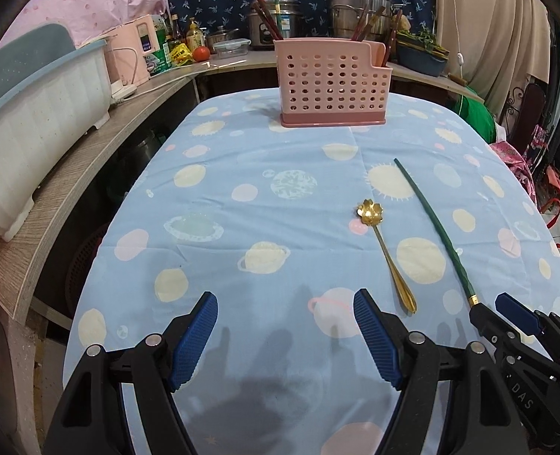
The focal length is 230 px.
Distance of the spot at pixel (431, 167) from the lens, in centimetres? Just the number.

25.9

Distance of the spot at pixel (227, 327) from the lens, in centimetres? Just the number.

16.1

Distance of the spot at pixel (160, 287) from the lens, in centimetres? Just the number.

18.5

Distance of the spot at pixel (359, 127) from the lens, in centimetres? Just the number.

33.3

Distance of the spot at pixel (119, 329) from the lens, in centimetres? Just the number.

15.7

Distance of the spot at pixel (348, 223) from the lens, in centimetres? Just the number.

21.4

